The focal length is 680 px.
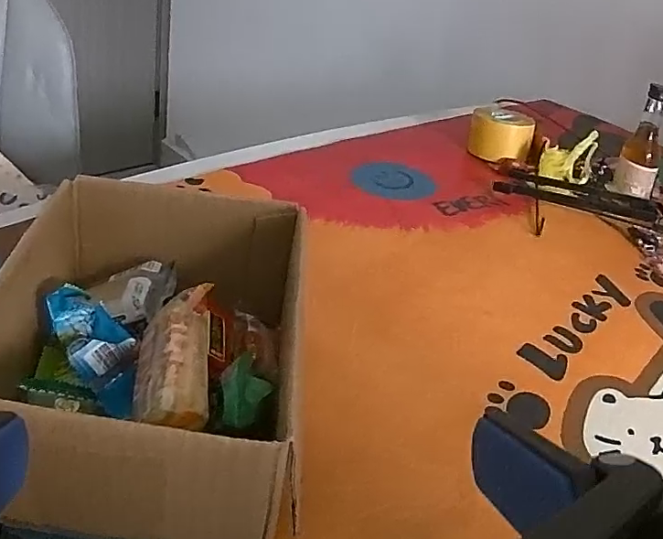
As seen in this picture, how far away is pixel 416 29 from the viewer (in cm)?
138.0

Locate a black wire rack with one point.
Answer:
[589,198]

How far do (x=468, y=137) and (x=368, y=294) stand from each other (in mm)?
426

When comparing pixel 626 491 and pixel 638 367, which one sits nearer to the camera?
pixel 626 491

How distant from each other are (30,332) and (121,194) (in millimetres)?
109

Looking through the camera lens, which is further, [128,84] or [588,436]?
[128,84]

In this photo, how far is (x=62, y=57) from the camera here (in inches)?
40.68

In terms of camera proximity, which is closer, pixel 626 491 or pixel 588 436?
pixel 626 491

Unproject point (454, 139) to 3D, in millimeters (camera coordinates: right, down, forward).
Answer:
(164, -169, 873)

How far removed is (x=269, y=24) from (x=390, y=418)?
152.9cm

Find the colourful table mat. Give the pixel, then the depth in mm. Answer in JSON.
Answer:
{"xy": [406, 303], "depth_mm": 539}

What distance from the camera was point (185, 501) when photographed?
276 millimetres

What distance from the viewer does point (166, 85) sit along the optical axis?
7.369 feet

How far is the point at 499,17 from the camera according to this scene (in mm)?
1220

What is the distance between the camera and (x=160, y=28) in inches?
84.35

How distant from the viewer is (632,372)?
0.495m

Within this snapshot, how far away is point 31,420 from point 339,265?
35.1 cm

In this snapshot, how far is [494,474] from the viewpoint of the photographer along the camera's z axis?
0.135 meters

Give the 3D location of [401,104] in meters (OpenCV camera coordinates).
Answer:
(0.159, -0.364, 1.483)
